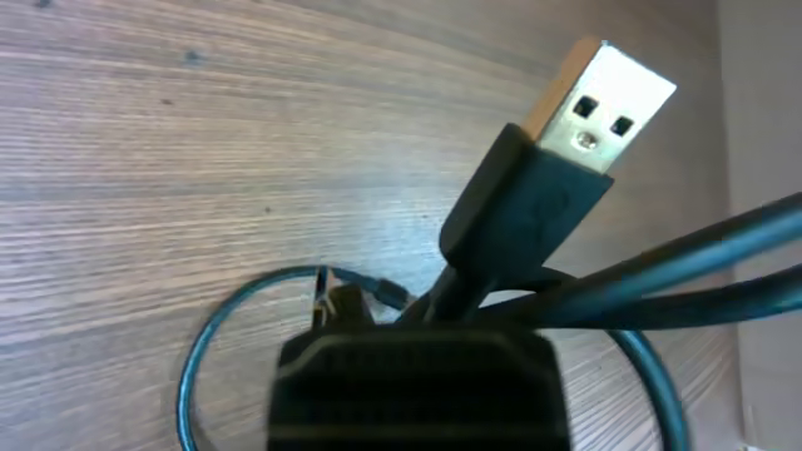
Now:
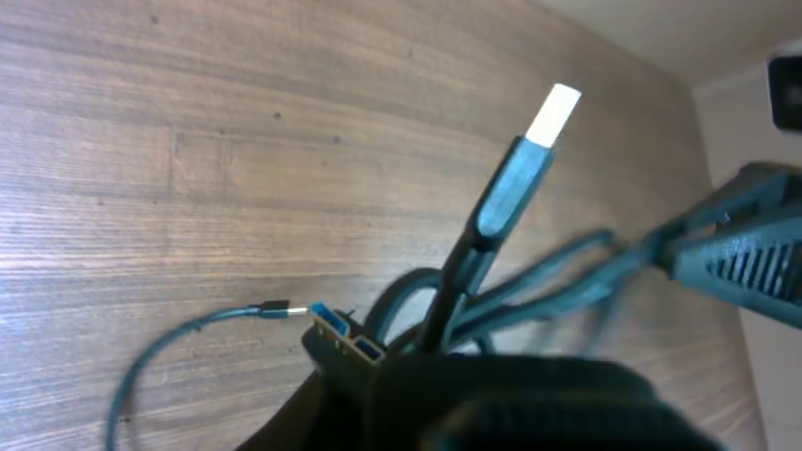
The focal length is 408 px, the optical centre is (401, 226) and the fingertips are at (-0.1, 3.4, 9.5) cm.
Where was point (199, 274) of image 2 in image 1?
out of view
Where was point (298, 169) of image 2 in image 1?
[110, 115]
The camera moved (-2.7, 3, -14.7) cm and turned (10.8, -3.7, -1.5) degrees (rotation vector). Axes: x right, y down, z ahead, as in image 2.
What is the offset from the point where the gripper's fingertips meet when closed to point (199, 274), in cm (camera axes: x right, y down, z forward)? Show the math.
In image 1: out of view, so can't triangulate
Depth by eye: about 27.6 cm
Right of the camera = (x - centre x) * depth / focal length = (199 - 401) * 27.6 / 408 = -13.7 cm
Down from the camera = (y - centre y) * depth / focal length = (274 - 226) * 27.6 / 408 = 3.2 cm
Offset = (right, down, depth) - fingertips = (-13.7, 3.2, 27.6) - (-0.1, 3.4, 9.5) = (-13.6, -0.2, 18.1) cm
Between the fingers? no
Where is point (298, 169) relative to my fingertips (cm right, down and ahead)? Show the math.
In image 1: (110, 115)
Lens distortion: small
Without the rotation = (110, 115) rotated by (-10.8, 3.7, 1.5) degrees = (158, 191)
Parallax in x = 158 - 298 = -140 px
Pixels from centre = 158 - 401 = -243 px
Depth = (focal length * move right - pixels from centre * move ahead) / parallax = (408 * (-2.7) - (-243) * (-14.7)) / (-140) = (-1101.6 - 3572.1) / (-140) = -4673.7 / (-140) = 33.4 cm
Right of the camera = (x - centre x) * depth / focal length = (298 - 401) * 33.4 / 408 = -8.4 cm
Down from the camera = (y - centre y) * depth / focal length = (169 - 226) * 33.4 / 408 = -4.7 cm
Offset = (right, down, depth) - fingertips = (-8.4, -4.7, 33.4) - (-0.1, 3.4, 9.5) = (-8.3, -8.1, 23.9) cm
Between the fingers? no
